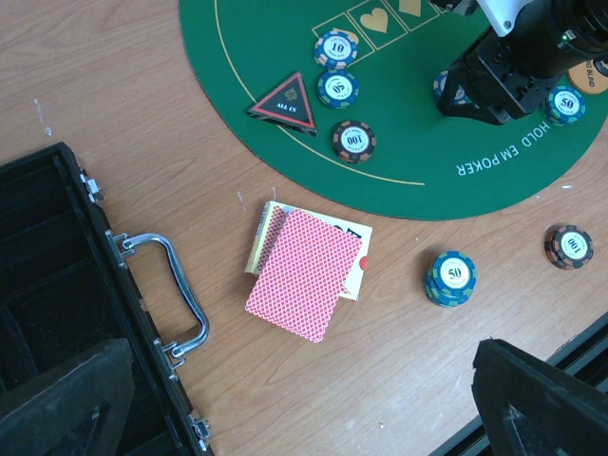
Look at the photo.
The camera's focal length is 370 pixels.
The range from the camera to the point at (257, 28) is 37.6 cm.
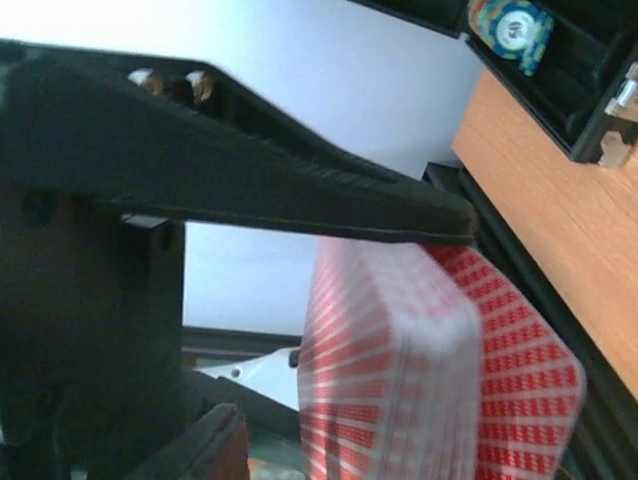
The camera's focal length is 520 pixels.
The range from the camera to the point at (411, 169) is 57.2 cm.
